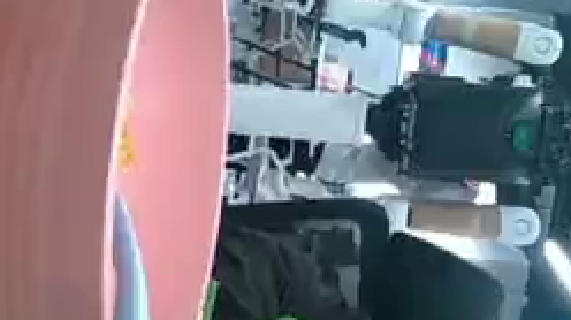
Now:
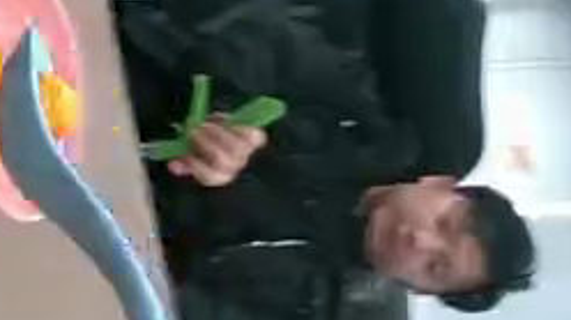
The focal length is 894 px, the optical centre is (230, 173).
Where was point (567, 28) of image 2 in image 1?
out of view
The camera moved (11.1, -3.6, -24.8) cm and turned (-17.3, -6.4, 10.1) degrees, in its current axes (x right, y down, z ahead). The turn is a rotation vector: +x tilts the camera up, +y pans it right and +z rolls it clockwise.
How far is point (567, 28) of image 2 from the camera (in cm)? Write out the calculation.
In image 1: out of view, so can't triangulate
Depth ≈ 748.4 cm
